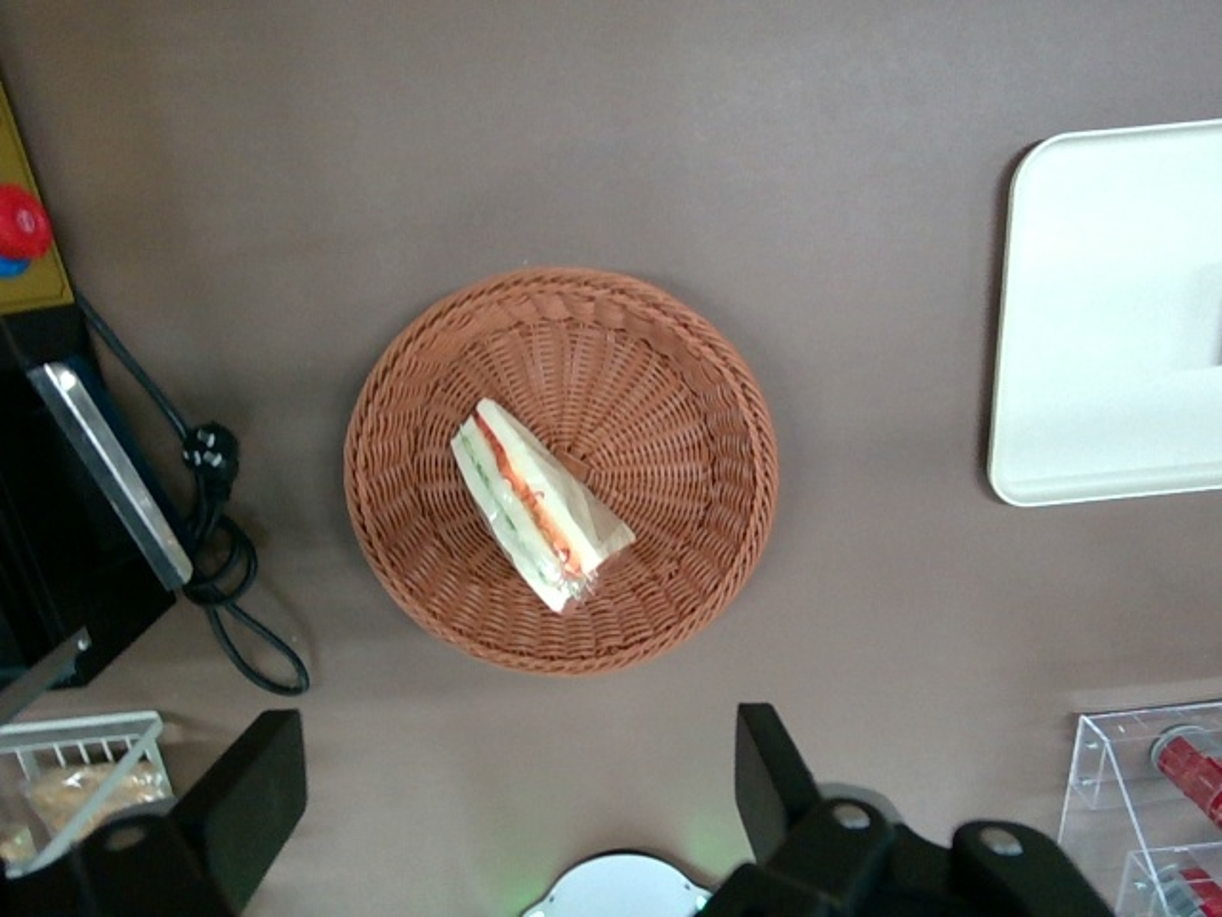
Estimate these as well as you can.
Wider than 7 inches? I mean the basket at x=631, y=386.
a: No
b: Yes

b

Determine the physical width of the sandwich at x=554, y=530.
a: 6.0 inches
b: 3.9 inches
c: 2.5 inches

c

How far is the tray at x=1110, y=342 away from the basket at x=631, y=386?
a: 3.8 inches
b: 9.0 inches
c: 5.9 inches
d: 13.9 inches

d

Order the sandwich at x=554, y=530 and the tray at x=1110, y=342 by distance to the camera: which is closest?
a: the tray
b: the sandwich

b

